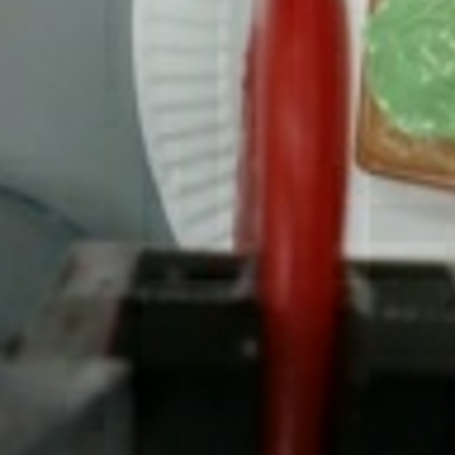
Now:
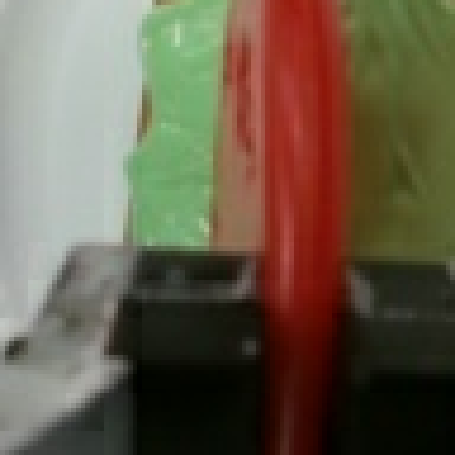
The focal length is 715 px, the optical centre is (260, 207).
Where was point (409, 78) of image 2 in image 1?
out of view
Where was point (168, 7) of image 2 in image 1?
out of view
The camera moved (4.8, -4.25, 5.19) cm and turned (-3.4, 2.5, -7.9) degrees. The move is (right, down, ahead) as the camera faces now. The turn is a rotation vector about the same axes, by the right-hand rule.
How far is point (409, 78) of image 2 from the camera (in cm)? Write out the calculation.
Same point in image 1: out of view, so can't triangulate
Estimated depth ≈ 9.6 cm
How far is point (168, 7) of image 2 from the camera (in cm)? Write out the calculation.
Same point in image 1: out of view, so can't triangulate
Estimated depth ≈ 11.4 cm
